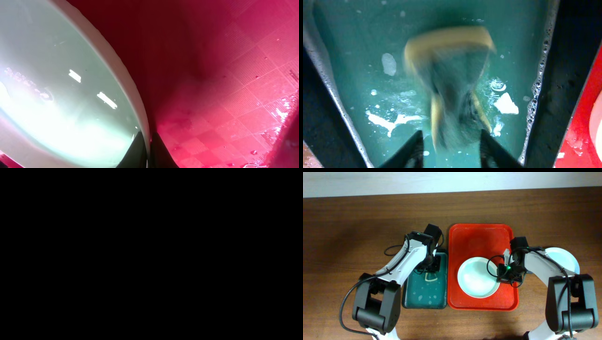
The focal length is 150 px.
How far in front of the end effector tip, along its axis, is the blurred yellow-and-grey sponge at (452, 70)? approx. 2.3 cm
Does the tray at (588, 139) lie on the left-hand or right-hand side of the gripper? right
Estimate how far from the lens the tray at (588, 139) is. approx. 16.0 cm
Across and up/down, how far is the blurred yellow-and-grey sponge at (452, 70) from where the TCP is pointing? 0.0 cm to the right, 3.7 cm up
